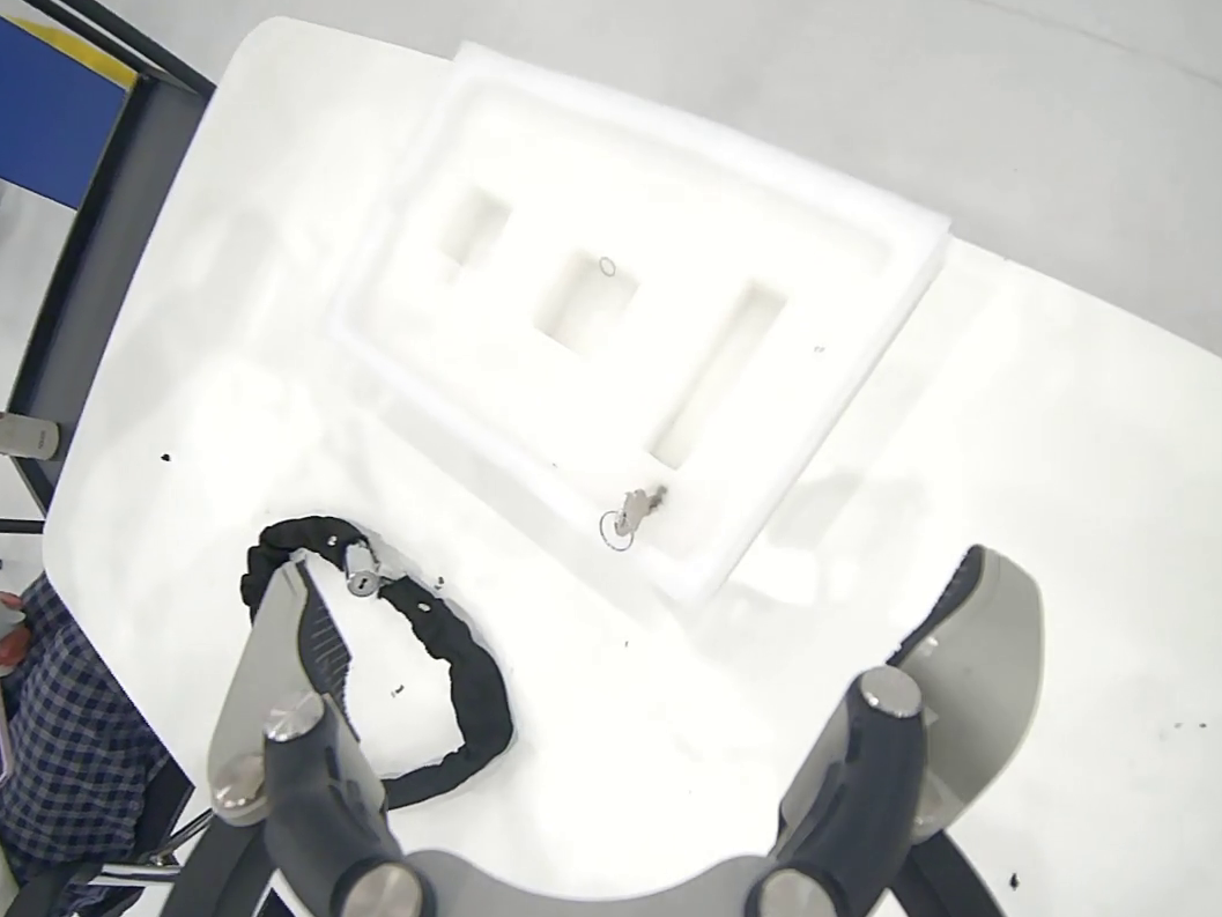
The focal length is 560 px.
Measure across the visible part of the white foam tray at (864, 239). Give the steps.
Real span ≈ 21.1 cm
Edge pixels: (495, 467), (722, 127)
Span in pixels = √((722 - 495)² + (467 - 127)²) = 409 px
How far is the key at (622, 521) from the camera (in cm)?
28.9
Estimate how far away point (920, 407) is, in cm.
26.5
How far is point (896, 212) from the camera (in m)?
0.238
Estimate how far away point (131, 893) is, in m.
0.771
